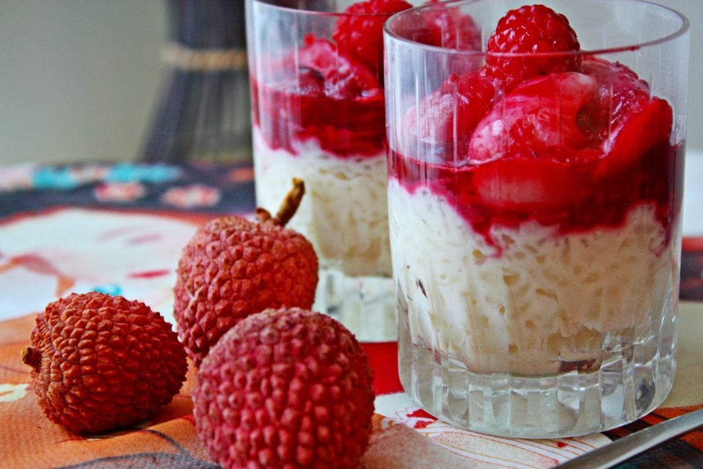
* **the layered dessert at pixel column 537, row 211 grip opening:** 7 cm.
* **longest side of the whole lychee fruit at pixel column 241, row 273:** 5 cm.
